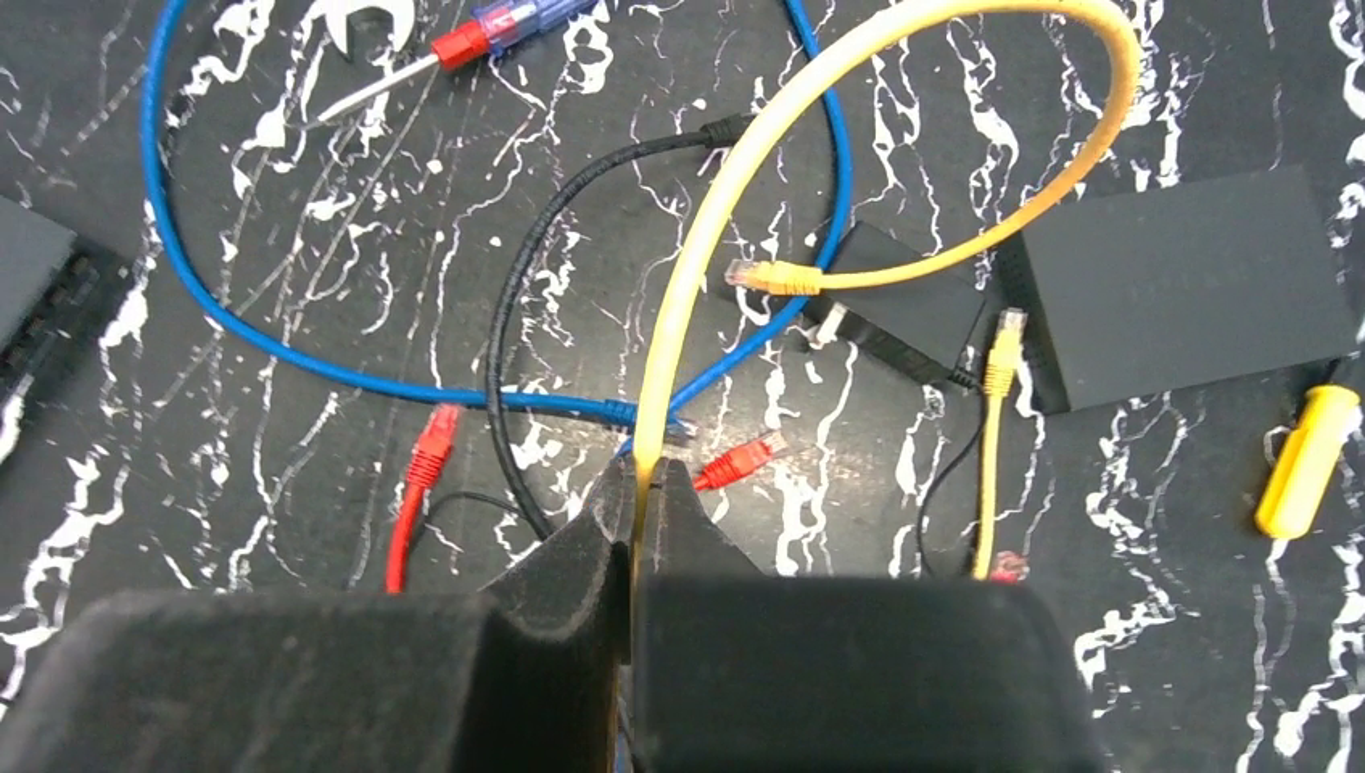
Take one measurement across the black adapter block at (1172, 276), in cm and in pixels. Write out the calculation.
Actual span ≈ 9.7 cm
Edges: (1155, 192), (1194, 384)
Span in the image = √((1194 − 1155)² + (384 − 192)²) = 196 px
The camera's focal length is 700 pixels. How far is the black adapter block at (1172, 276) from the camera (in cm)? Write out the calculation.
Depth = focal length × actual span ÷ span in the image = 700 × 9.7 ÷ 196 = 34.6 cm
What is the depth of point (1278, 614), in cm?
34.4
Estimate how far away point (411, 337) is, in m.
0.327
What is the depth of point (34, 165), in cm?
32.2
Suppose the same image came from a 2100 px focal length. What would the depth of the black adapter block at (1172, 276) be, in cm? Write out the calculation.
Depth = focal length × actual span ÷ span in the image = 2100 × 9.7 ÷ 196 = 103.9 cm
